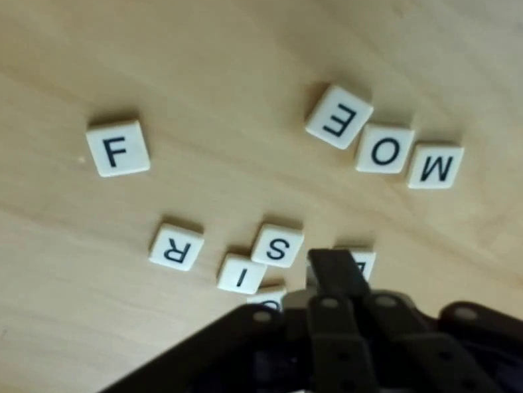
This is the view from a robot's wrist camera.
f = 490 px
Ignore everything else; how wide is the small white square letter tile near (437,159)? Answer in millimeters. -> 20 millimeters
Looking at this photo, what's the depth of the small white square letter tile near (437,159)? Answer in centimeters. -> 19 centimeters
